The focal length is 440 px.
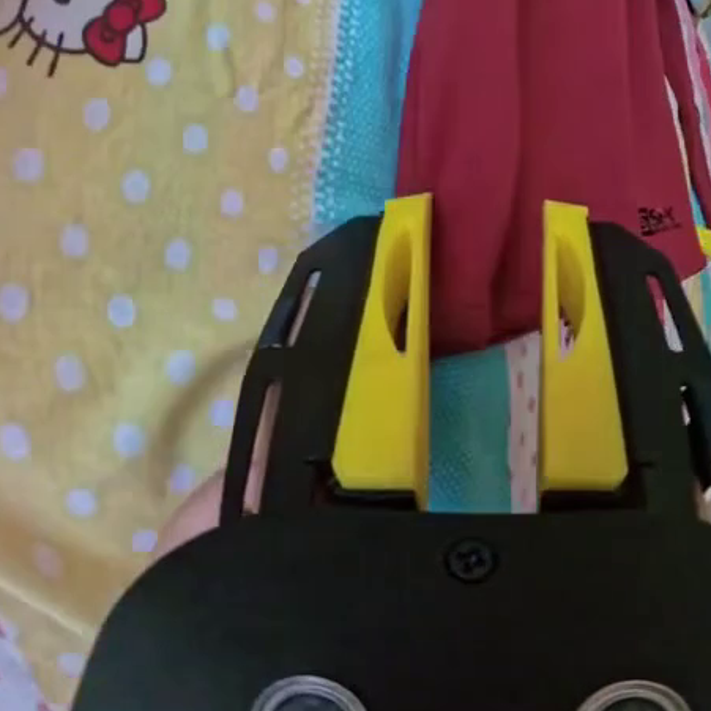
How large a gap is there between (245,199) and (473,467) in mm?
156

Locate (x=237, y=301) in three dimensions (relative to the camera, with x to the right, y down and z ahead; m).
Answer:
(-0.035, -0.014, 0.132)

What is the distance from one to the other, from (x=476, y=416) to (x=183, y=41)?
0.632ft

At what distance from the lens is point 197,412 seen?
126 millimetres

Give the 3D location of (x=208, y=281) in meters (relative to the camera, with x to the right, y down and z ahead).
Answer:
(-0.042, -0.019, 0.126)

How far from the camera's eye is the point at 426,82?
0.520ft

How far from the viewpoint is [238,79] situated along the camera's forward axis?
0.395 ft

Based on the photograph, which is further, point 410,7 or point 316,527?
point 410,7

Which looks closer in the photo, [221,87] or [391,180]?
[221,87]

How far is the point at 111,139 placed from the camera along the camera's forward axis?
4.06 inches

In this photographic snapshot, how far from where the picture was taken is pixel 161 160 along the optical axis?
11.2 cm

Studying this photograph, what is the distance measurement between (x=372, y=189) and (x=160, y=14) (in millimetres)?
96

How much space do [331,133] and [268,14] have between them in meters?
0.047

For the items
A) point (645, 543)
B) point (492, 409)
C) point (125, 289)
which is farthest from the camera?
point (492, 409)

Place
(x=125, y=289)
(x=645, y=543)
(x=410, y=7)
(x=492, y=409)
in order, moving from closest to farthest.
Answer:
(x=645, y=543) < (x=125, y=289) < (x=410, y=7) < (x=492, y=409)

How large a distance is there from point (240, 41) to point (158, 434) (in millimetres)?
116

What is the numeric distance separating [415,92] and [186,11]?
0.318 ft

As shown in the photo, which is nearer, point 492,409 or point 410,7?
point 410,7

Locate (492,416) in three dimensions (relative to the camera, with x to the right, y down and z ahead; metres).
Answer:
(0.067, 0.033, 0.221)

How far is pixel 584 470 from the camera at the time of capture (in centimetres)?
6.5

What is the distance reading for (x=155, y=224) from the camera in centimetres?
11.5

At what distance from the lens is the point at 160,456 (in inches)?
4.71

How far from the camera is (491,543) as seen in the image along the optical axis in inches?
2.22
